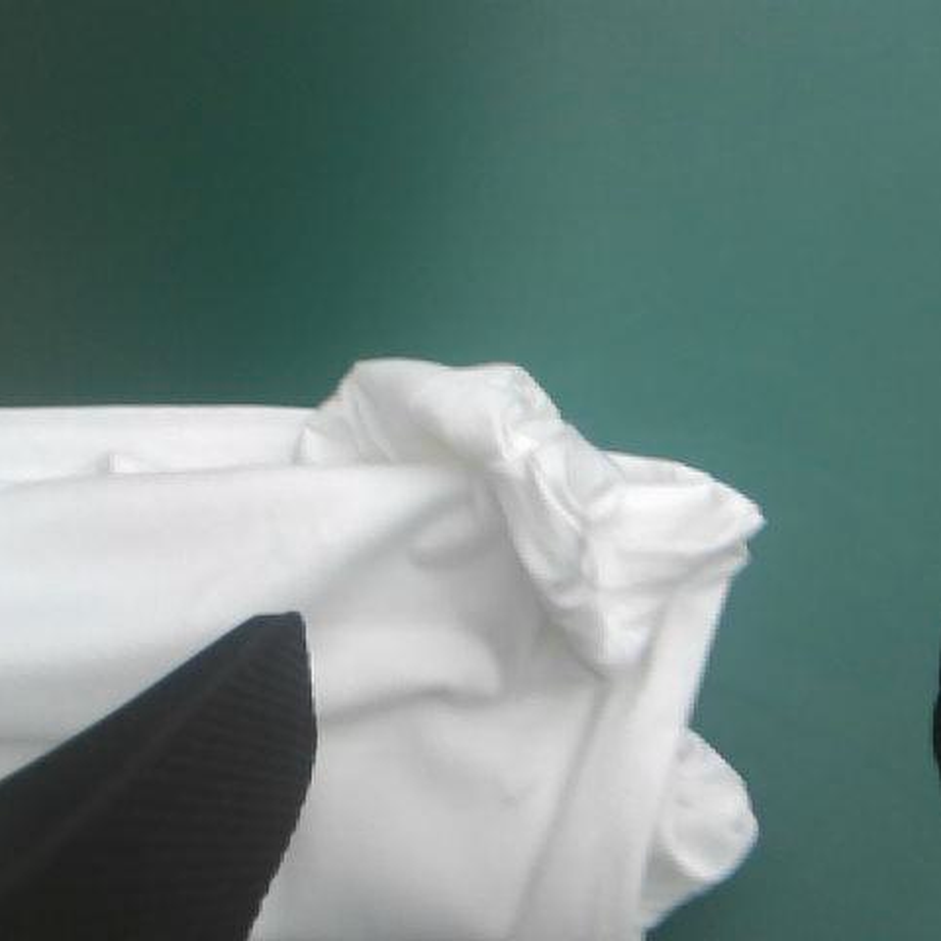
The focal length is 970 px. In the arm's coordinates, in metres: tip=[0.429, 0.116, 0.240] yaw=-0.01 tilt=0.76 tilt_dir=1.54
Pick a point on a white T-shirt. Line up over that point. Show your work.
White T-shirt: at (506, 587)
Spot straight below the gripper: (596, 759)
Error right in the image ≈ -0.025 m
Error up in the image ≈ 0.042 m
Image right, in the arm's axes = (cos(yaw), sin(yaw)) = (cos(-0.01), sin(-0.01)) = (1.000, -0.010)
Image up, in the arm's axes = (-sin(yaw), cos(yaw)) = (0.010, 1.000)
Move = error right · image right + error up · image up = -0.025 · (1.000, -0.010) + 0.042 · (0.010, 1.000) = (-0.025, 0.042) m
Goal = tip + move = (0.429, 0.116) + (-0.025, 0.042) = (0.404, 0.158) m
Distance to move = √((-0.025)² + 0.042²) = 0.049 m
Lined up before the move (within 0.02 m)? 0.049 ≥ 0.02, so no
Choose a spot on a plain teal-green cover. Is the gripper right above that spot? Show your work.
Plain teal-green cover: at (881, 263)
Spot straight below the gripper: (596, 759)
Error right in the image ≈ 0.091 m
Error up in the image ≈ 0.158 m
Image right, in the arm's axes = (cos(yaw), sin(yaw)) = (cos(-0.01), sin(-0.01)) = (1.000, -0.010)
Image up, in the arm's axes = (-sin(yaw), cos(yaw)) = (0.010, 1.000)
Move = error right · image right + error up · image up = 0.091 · (1.000, -0.010) + 0.158 · (0.010, 1.000) = (0.093, 0.157) m
Goal = tip + move = (0.429, 0.116) + (0.093, 0.157) = (0.522, 0.273) m
Distance to move = √(0.093² + 0.157²) = 0.182 m
Lined up (within 0.02 m)? 0.182 ≥ 0.02, so no
